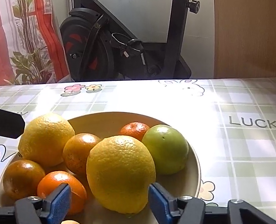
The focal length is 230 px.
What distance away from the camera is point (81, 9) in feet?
3.66

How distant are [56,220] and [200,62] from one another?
1287mm

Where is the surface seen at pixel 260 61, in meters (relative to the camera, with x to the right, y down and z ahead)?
(0.280, -0.116, 0.468)

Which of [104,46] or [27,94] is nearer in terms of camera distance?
[27,94]

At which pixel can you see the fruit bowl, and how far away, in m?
(194, 174), 0.195 m

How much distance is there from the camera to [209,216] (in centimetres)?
9.0

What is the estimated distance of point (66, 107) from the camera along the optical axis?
1.203 feet

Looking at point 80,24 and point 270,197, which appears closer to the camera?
point 270,197

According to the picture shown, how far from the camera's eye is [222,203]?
191 millimetres

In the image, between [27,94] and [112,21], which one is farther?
[112,21]

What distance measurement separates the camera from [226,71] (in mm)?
534

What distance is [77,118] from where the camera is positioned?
284 mm

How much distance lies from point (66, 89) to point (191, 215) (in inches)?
15.42

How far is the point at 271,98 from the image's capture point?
13.44 inches

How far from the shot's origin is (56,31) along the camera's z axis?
113.5 cm

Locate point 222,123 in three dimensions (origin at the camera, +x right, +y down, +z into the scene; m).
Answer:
(0.112, 0.013, 0.296)

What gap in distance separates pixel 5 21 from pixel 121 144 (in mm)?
877

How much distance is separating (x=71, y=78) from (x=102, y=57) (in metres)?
0.24
